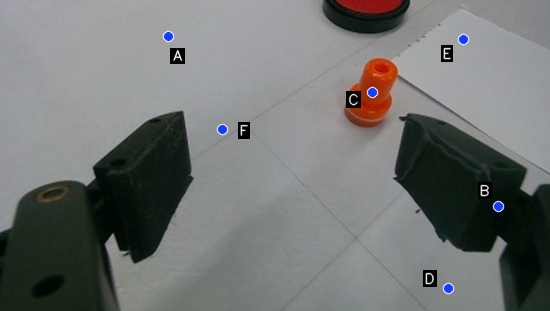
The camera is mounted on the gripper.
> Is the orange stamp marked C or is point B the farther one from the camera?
the orange stamp marked C
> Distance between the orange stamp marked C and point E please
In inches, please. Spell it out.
five inches
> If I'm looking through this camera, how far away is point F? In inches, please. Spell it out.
seven inches
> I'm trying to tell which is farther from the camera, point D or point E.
point E
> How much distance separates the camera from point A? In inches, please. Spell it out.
eight inches
